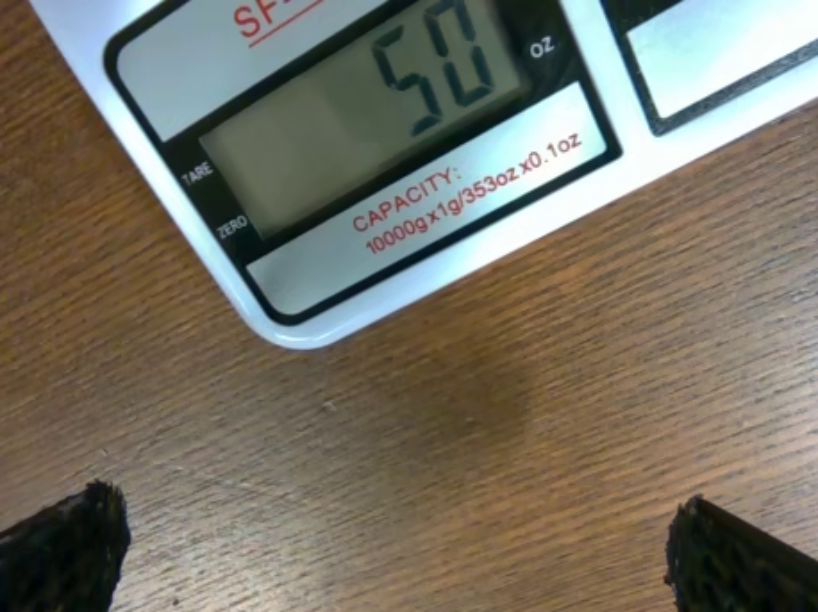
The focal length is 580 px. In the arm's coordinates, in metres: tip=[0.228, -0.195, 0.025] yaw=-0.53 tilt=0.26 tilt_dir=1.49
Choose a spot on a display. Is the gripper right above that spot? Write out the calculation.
Display: at (425, 74)
Where the gripper would land: (422, 441)
Error right in the picture ≈ 0.001 m
Error up in the picture ≈ 0.073 m
Picture right, in the arm's axes = (cos(yaw), sin(yaw)) = (cos(-0.53), sin(-0.53)) = (0.863, -0.506)
Picture up, in the arm's axes = (-sin(yaw), cos(yaw)) = (0.506, 0.863)
Move = error right · picture right + error up · picture up = 0.001 · (0.863, -0.506) + 0.073 · (0.506, 0.863) = (0.038, 0.062) m
New position = tip + move = (0.228, -0.195) + (0.038, 0.062) = (0.266, -0.133) m
Distance to move = √(0.038² + 0.062²) = 0.073 m
Lined up (within 0.02 m)? 0.073 ≥ 0.02, so no
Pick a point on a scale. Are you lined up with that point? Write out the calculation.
Scale: at (368, 140)
Where the gripper would land: (422, 441)
Error right in the picture ≈ -0.009 m
Error up in the picture ≈ 0.062 m
Picture right, in the arm's axes = (cos(yaw), sin(yaw)) = (cos(-0.53), sin(-0.53)) = (0.863, -0.506)
Picture up, in the arm's axes = (-sin(yaw), cos(yaw)) = (0.506, 0.863)
Move = error right · picture right + error up · picture up = -0.009 · (0.863, -0.506) + 0.062 · (0.506, 0.863) = (0.024, 0.058) m
New position = tip + move = (0.228, -0.195) + (0.024, 0.058) = (0.252, -0.137) m
Distance to move = √(0.024² + 0.058²) = 0.063 m
Lined up (within 0.02 m)? 0.063 ≥ 0.02, so no
